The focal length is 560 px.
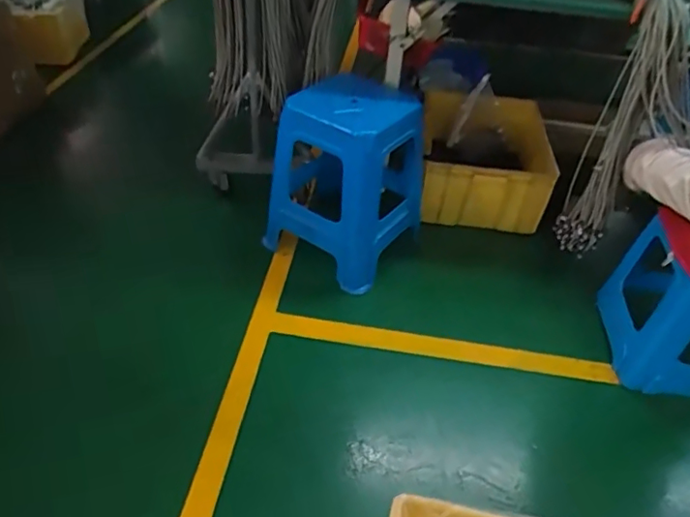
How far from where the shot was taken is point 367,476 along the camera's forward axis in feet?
3.795

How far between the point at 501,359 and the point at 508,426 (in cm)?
22.3

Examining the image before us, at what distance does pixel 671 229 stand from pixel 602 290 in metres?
0.359

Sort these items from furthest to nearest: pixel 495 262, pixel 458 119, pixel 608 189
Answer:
pixel 458 119
pixel 495 262
pixel 608 189

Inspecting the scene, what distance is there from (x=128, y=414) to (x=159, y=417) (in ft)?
0.321

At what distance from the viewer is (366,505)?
1.115m

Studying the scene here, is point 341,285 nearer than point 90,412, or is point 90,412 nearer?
point 341,285

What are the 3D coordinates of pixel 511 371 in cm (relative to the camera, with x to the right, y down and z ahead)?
(42.7, 28.9, 143.7)

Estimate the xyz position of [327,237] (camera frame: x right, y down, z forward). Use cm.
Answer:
(-4.8, -5.7, 154.5)

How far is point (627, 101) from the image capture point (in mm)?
1366

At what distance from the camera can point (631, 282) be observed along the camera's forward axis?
1.486 metres

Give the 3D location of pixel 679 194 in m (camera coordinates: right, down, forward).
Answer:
(0.741, -0.142, 1.244)

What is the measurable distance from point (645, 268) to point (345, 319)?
79.7 cm

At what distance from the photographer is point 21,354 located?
5.621ft

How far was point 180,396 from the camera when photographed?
1.825 meters

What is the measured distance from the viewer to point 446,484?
1.160m

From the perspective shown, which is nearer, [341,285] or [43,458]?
[341,285]

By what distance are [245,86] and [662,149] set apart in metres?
1.139

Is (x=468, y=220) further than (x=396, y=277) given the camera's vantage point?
Yes

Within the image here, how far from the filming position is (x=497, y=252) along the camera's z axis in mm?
1741

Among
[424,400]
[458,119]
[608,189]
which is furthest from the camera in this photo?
[458,119]

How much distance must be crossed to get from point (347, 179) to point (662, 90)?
782 mm

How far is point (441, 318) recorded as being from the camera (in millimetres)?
1609
